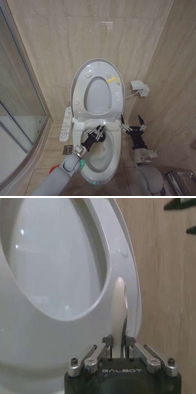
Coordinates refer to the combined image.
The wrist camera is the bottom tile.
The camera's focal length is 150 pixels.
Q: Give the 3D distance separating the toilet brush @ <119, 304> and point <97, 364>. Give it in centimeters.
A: 7.3 cm
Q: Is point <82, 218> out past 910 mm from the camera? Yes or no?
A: No
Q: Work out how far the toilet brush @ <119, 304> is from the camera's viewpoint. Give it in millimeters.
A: 183 mm
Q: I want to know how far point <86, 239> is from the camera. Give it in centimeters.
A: 38.0 cm
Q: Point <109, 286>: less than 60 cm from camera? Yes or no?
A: Yes
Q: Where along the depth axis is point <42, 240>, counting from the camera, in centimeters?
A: 32.4 cm
